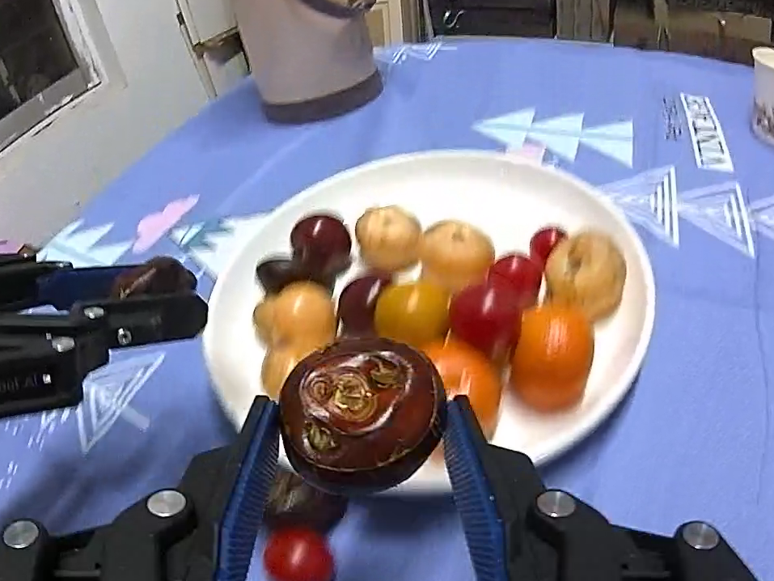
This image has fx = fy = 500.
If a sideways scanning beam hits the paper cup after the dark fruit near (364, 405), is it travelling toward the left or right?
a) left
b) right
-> b
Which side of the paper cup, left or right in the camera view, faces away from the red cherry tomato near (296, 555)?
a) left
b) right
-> b
